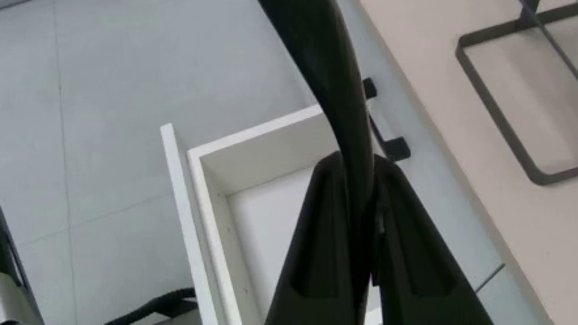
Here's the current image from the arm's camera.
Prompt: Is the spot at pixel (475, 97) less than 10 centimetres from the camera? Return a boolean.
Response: False

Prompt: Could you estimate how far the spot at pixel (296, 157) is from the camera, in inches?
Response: Roughly 27.8 inches.

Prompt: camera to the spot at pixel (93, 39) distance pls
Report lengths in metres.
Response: Around 1.630 metres.

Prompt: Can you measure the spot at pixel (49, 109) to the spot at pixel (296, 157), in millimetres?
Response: ~1178 millimetres

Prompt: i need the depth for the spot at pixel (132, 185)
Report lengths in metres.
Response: Roughly 1.293 metres from the viewpoint.

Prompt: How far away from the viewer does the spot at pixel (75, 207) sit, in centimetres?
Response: That's 131.3 centimetres.

